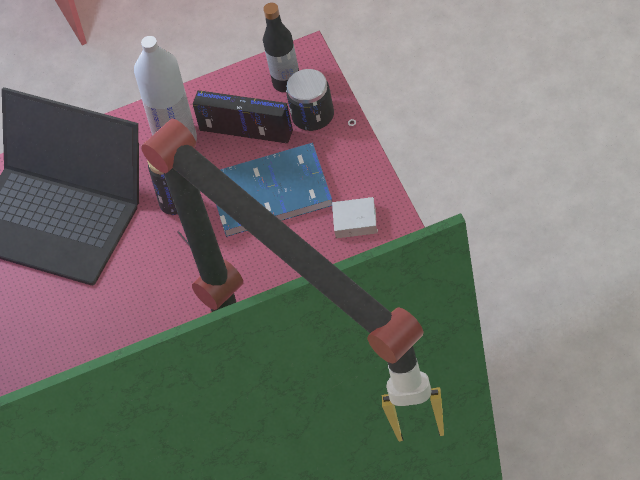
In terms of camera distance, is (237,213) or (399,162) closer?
(237,213)

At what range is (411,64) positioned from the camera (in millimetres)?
6790

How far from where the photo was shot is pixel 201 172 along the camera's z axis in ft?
15.795

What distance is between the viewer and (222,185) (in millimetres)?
4808

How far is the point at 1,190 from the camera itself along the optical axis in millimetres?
5545

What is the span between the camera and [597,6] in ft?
22.385

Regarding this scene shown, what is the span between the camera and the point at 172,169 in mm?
4864

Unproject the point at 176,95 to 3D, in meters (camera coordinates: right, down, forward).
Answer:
(-0.285, -0.287, 5.420)

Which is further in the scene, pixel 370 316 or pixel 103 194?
pixel 103 194

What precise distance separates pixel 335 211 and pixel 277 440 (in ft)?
1.540

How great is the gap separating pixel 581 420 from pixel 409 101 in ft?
3.361

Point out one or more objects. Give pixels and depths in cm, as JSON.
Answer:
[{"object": "box", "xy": [243, 116], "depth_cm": 550.2}, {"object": "bottle", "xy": [161, 87], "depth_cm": 537.9}]

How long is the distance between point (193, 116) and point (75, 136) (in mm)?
279

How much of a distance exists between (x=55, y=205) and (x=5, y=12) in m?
1.670

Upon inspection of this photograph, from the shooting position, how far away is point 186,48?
6915 mm

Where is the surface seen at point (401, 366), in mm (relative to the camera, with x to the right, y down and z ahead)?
(142, 221, 4779)

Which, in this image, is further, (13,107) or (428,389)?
(13,107)

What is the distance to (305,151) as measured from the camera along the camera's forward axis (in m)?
5.492
